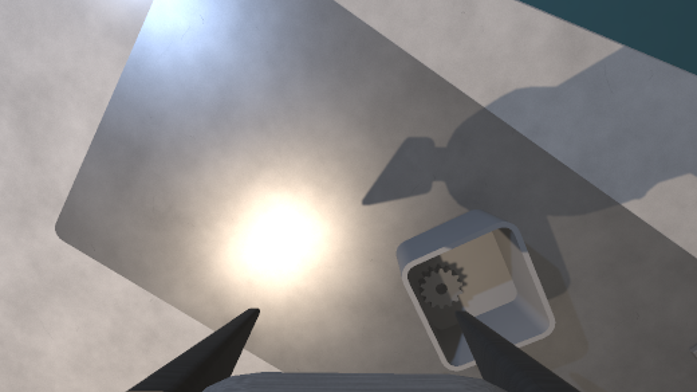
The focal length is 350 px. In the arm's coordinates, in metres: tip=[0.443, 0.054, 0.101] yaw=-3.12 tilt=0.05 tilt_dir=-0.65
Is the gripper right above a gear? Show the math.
Gear: pixel (444, 290)
Spot straight below the gripper: (364, 246)
Offset right in the image ≈ 0.068 m
Offset up in the image ≈ -0.034 m
Image right, in the arm's axes = (cos(yaw), sin(yaw)) = (cos(-3.12), sin(-3.12)) = (-1.000, -0.022)
Image up, in the arm's axes = (-sin(yaw), cos(yaw)) = (0.022, -1.000)
Move = offset right · image right + offset up · image up = 0.068 · (-1.000, -0.022) + (-0.034) · (0.022, -1.000) = (-0.069, 0.033) m
New position = tip + move = (0.443, 0.054) + (-0.069, 0.033) = (0.374, 0.087) m
Distance to move = √((-0.069)² + 0.033²) = 0.076 m
Lined up (within 0.02 m)? 0.076 ≥ 0.02, so no
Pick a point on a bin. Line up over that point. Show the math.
Bin: pixel (485, 282)
Spot straight below the gripper: (364, 246)
Offset right in the image ≈ 0.105 m
Offset up in the image ≈ -0.029 m
Image right, in the arm's axes = (cos(yaw), sin(yaw)) = (cos(-3.12), sin(-3.12)) = (-1.000, -0.022)
Image up, in the arm's axes = (-sin(yaw), cos(yaw)) = (0.022, -1.000)
Move = offset right · image right + offset up · image up = 0.105 · (-1.000, -0.022) + (-0.029) · (0.022, -1.000) = (-0.106, 0.027) m
New position = tip + move = (0.443, 0.054) + (-0.106, 0.027) = (0.337, 0.081) m
Distance to move = √((-0.106)² + 0.027²) = 0.109 m
Already lined up (within 0.02 m)? 0.109 ≥ 0.02, so no
